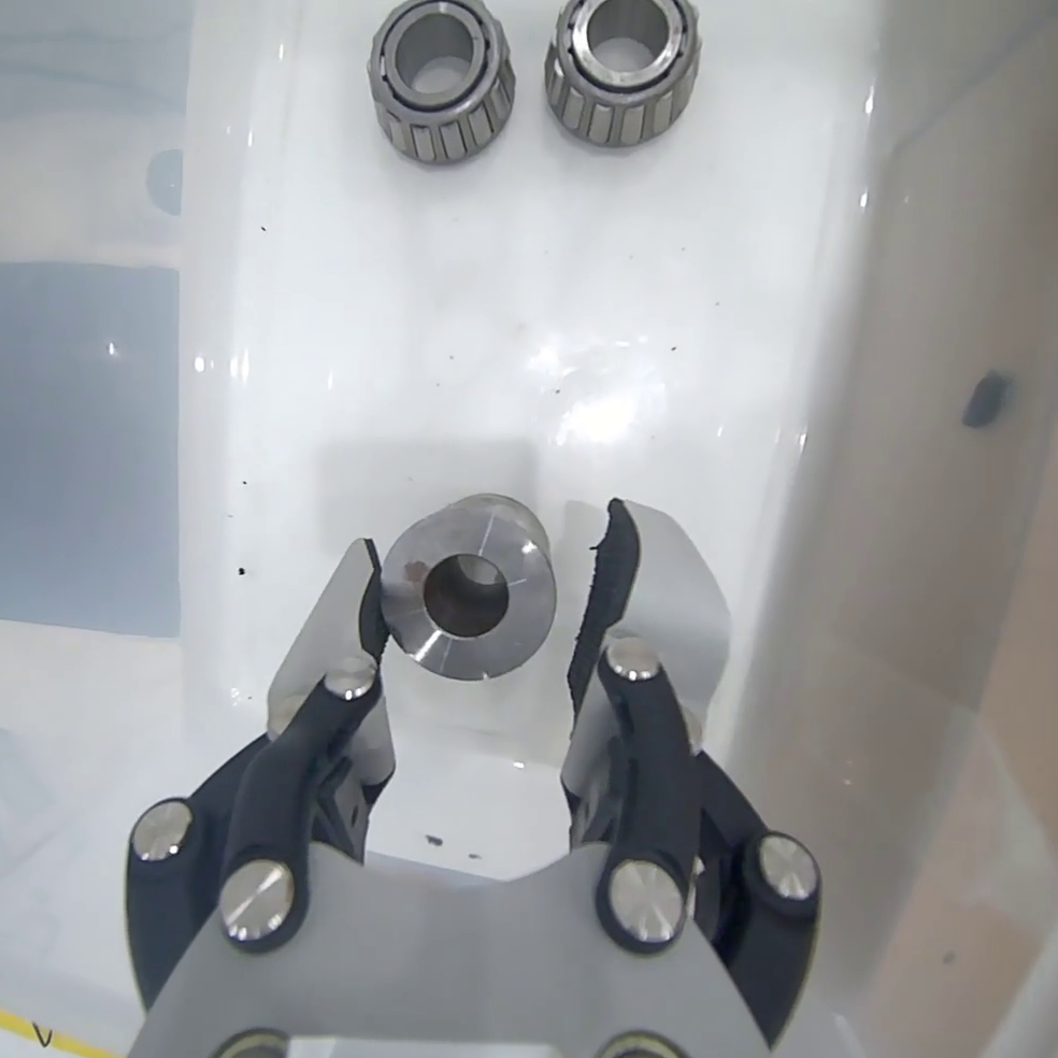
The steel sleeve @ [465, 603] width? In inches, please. 1.5 inches.
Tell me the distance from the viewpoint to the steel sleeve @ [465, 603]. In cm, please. 11.6 centimetres.
